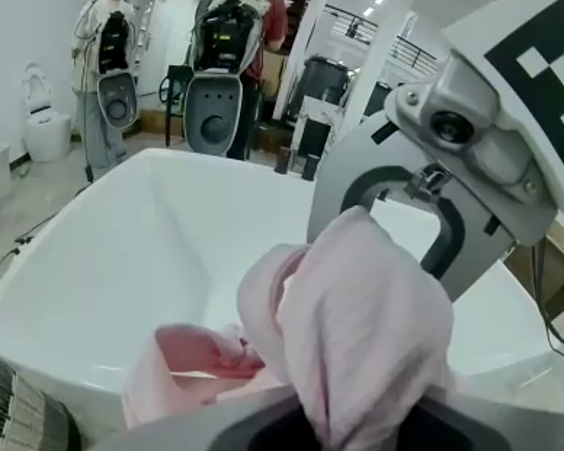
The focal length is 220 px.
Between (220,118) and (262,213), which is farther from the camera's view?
(220,118)

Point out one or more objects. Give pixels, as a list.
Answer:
- cloth (358, 338)

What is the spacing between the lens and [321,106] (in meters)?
2.298

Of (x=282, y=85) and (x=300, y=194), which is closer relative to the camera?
(x=300, y=194)

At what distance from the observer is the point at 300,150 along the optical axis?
2.572 m

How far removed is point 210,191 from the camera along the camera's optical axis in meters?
0.804

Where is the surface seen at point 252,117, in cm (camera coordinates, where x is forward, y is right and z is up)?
(140.9, -20.7, 67.8)

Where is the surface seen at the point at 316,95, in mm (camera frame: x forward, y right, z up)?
(2803, 359, 1727)

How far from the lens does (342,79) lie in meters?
2.691

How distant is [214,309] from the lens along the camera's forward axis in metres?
0.838

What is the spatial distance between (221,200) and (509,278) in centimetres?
116.5

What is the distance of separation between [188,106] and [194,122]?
9.4 cm

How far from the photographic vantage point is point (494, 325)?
0.524 m

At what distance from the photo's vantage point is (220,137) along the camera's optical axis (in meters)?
1.316

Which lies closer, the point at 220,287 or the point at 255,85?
the point at 220,287

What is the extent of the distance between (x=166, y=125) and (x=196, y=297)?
7.609 feet

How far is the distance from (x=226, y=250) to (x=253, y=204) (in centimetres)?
21.3

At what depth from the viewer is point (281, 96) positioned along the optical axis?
9.513 feet
